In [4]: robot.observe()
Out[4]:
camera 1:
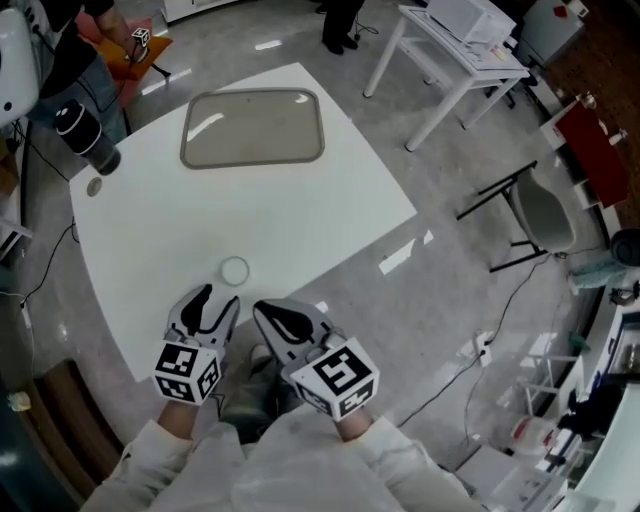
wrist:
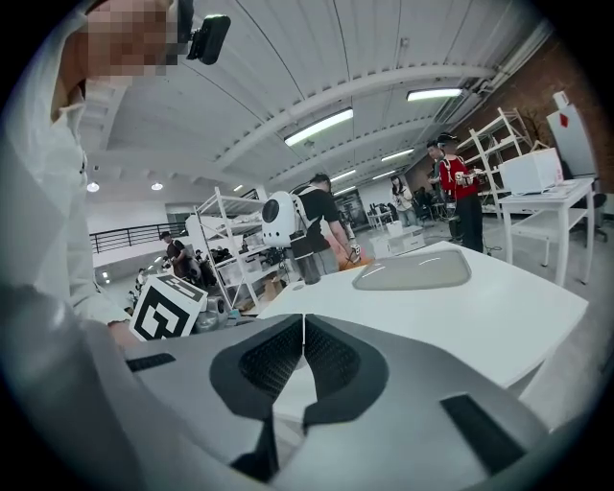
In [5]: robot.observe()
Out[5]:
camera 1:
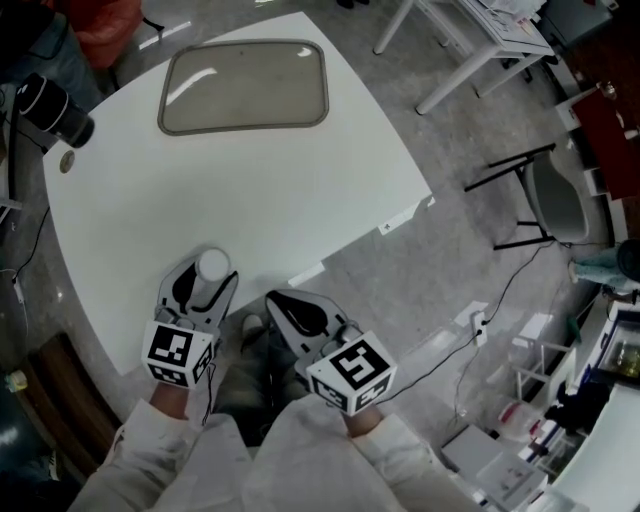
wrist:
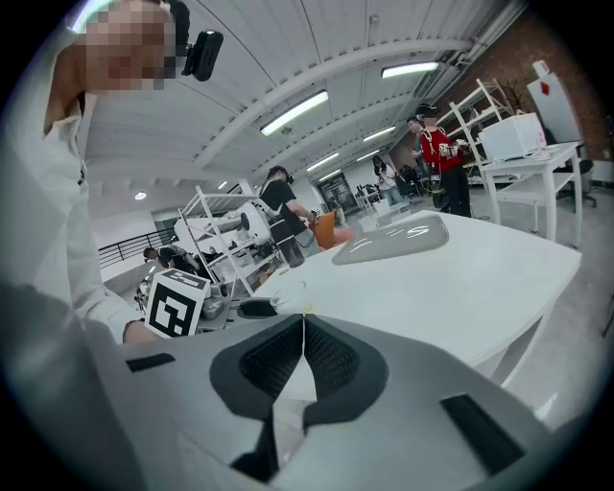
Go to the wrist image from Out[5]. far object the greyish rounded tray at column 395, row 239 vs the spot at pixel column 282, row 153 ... the spot at pixel column 282, row 153
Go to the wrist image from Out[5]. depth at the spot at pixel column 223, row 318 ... 0.15 metres
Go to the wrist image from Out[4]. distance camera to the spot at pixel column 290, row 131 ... 2.39 metres
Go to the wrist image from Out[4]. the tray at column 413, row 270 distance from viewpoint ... 0.41 metres
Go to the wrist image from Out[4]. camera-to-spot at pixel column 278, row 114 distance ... 1.81 metres
